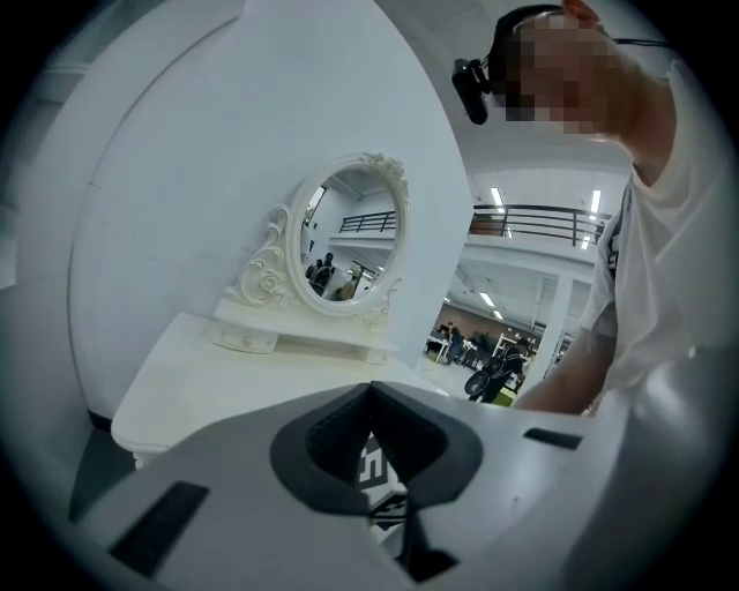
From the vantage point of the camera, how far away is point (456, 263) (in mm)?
1229

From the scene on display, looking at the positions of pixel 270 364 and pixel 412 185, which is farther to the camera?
pixel 412 185

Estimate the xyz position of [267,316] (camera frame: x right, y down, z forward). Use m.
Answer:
(-0.312, 0.065, 0.492)

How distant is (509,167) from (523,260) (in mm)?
2552

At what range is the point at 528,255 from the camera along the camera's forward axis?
6.876ft

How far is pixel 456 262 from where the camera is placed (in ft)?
4.01

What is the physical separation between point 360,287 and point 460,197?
3.226 feet

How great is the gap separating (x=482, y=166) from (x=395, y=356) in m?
4.79

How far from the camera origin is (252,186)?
42.5cm

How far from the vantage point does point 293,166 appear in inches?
18.34

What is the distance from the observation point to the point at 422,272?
960 mm

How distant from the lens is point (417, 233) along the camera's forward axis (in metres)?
0.85

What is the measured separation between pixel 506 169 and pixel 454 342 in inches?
194.72

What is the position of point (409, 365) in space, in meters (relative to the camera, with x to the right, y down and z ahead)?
(0.287, 0.492, 1.169)

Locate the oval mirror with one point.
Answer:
(348, 236)

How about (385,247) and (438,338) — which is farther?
(438,338)

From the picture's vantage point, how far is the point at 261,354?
1.417 feet

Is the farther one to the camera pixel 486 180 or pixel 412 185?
pixel 486 180
